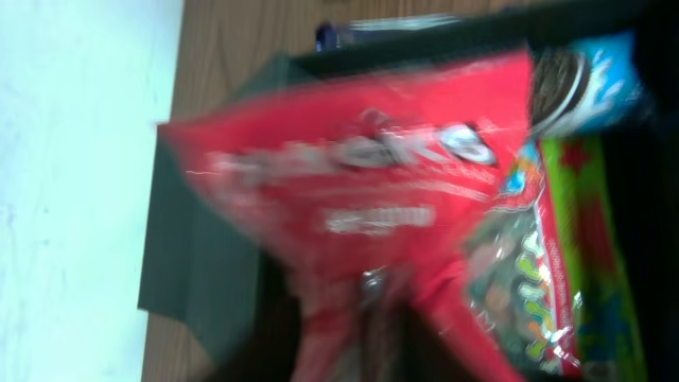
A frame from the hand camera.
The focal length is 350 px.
Q: Checking: how far is the spot at <44, 285> from my camera right now in cm?
A: Estimated at 31.3cm.
Q: How far would I have to move to get from the spot at <507, 272> to the spot at <22, 308> in a straight line in cm?
A: My estimate is 39.3cm.
Q: Are the camera and the spot at <507, 272> less than 9.3cm apart? Write 1 for yes and 0 for no.
A: 0
Q: Tell me how far it is between the spot at <79, 184> and the spot at <120, 28>. Report lengths in cm.
A: They're about 17.3cm apart.
Q: I'm checking: the spot at <79, 184> further than 60cm from the camera? Write 1 for yes and 0 for no.
A: 0
Q: How much extra depth does the spot at <164, 76> have over the spot at <22, 308> in cm?
A: Estimated 10.6cm.
